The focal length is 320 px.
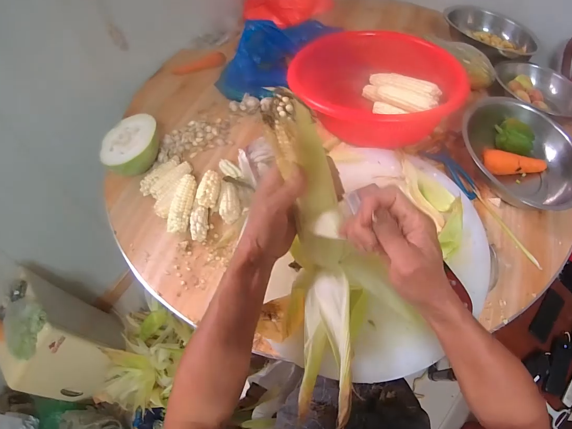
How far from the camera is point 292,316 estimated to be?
0.430 m

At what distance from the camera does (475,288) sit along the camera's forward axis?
421mm

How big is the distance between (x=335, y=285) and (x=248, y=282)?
10.3 cm

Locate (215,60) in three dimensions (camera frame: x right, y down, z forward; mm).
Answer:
(-217, -463, 872)

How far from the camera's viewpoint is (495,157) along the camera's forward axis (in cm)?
52.4

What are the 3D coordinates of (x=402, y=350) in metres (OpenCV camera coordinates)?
(0.166, 0.196, 0.410)

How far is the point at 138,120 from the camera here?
25.82 inches

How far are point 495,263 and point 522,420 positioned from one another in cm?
28.1

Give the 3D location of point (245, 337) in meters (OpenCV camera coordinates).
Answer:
(-0.049, 0.145, 0.358)

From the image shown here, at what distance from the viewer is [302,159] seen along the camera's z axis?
33.2 centimetres

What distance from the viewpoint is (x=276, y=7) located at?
0.915m

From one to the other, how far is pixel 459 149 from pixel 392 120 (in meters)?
0.189

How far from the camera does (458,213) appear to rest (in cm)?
46.8

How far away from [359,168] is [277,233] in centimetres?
31.1

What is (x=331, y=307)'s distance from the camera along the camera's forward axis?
359mm

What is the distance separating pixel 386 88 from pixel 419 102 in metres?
0.094

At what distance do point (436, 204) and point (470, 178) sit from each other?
12.8 cm

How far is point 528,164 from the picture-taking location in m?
0.526
